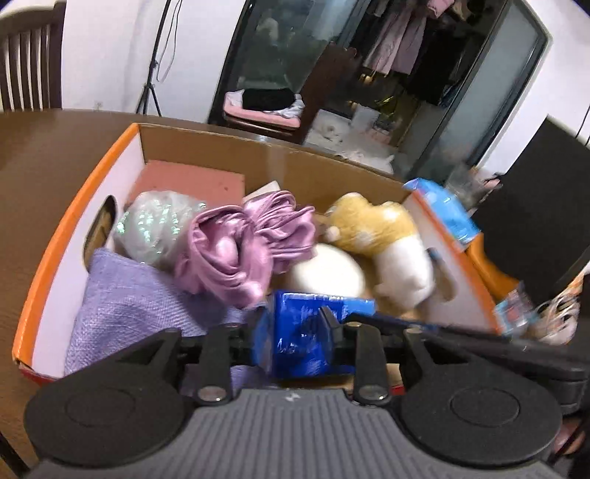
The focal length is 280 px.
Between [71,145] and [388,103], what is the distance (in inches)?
143.38

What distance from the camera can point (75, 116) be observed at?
0.301 m

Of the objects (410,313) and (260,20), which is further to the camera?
(260,20)

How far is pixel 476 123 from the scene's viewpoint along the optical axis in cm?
184.8

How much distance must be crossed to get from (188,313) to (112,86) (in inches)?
63.06

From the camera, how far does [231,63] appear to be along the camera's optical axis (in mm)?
1377

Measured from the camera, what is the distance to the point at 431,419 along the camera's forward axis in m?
0.045

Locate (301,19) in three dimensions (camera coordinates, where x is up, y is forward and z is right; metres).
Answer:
(1.406, 1.280, 0.043)

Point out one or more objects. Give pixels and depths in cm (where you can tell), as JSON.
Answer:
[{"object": "purple satin cloth", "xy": [239, 251], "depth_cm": 15.2}, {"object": "white cable", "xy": [559, 327]}, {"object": "shiny pale bag", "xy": [154, 225], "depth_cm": 15.9}, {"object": "lilac towel", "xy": [141, 306], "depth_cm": 12.6}, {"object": "yellow-and-white plush", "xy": [387, 243], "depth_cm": 26.5}, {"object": "orange-rimmed cardboard box", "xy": [43, 266]}]

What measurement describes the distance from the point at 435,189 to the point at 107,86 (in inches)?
60.76

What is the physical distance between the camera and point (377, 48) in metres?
2.270

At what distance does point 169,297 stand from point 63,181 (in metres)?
0.214

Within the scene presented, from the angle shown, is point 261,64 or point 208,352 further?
point 261,64

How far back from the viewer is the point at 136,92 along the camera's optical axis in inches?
50.76

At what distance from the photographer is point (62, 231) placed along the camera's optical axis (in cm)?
10.8

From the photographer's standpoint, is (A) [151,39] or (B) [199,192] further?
(A) [151,39]

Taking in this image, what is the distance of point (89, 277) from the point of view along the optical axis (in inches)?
5.07

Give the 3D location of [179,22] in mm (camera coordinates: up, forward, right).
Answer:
(1215, 1024, -624)
